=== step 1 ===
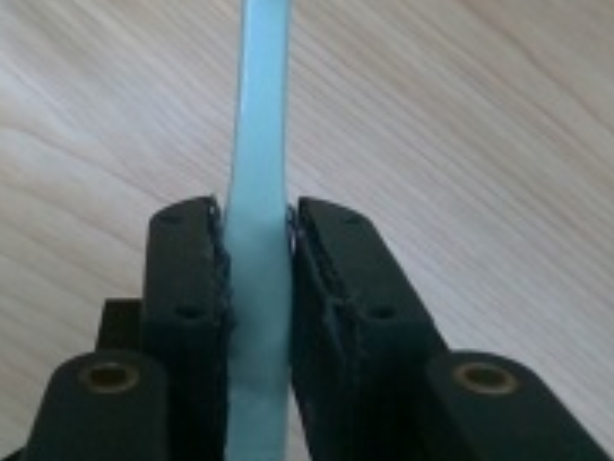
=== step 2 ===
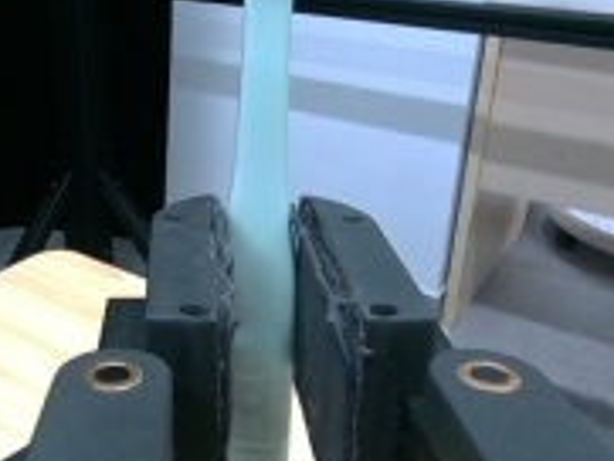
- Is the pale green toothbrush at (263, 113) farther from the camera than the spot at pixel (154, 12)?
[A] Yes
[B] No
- [B] No
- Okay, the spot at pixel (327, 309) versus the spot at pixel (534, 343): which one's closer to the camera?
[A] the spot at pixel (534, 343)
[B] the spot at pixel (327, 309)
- [B] the spot at pixel (327, 309)
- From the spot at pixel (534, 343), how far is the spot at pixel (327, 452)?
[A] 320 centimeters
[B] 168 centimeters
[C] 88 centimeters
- [B] 168 centimeters
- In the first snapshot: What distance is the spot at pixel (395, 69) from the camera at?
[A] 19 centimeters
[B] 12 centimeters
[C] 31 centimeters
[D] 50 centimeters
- [A] 19 centimeters
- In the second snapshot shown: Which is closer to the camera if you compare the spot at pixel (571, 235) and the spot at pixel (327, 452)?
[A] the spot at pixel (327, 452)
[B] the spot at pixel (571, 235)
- [A] the spot at pixel (327, 452)
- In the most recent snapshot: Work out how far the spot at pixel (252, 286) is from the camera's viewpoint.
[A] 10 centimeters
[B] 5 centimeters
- [A] 10 centimeters
